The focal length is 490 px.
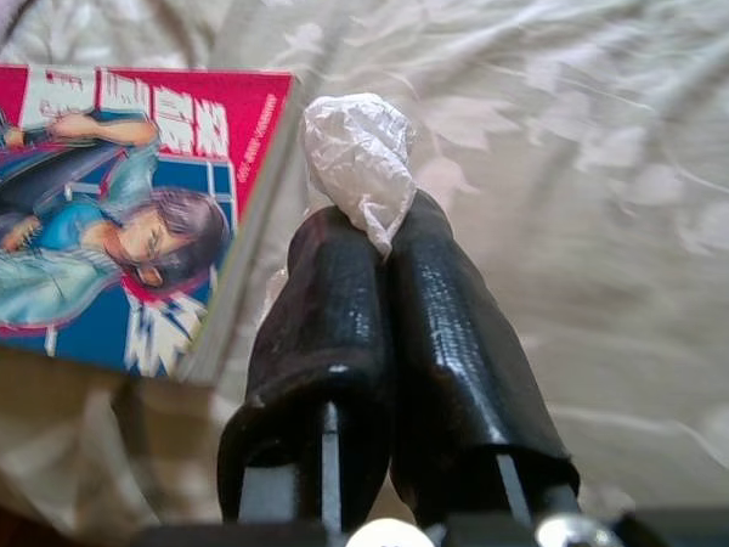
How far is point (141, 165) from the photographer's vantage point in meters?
0.22

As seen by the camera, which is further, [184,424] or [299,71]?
[299,71]

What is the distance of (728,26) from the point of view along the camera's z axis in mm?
228

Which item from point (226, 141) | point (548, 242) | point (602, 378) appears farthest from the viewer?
point (226, 141)

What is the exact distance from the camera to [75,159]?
0.23 m

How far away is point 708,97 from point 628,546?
229 millimetres

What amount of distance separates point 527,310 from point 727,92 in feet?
0.45

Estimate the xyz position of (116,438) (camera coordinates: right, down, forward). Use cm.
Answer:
(-9.9, 6.6, 19.1)

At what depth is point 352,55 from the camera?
0.25 meters

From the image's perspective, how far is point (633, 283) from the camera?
0.18 metres

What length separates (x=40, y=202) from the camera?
224mm

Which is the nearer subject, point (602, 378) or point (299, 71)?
point (602, 378)

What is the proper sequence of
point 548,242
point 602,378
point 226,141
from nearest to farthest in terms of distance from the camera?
1. point 602,378
2. point 548,242
3. point 226,141

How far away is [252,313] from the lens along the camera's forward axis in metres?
0.20

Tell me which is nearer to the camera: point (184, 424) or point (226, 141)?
point (184, 424)

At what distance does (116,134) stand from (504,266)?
0.19 metres

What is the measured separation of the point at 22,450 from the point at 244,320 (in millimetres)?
113

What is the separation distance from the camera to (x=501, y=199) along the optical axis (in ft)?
0.67

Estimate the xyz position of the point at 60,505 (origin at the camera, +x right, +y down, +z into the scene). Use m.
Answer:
(-0.129, 0.098, 0.203)

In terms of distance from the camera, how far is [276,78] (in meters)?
0.23

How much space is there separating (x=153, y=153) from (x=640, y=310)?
21.8 cm

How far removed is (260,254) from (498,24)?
0.562 ft

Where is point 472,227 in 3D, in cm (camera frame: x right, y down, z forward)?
(4.4, -1.9, 20.1)
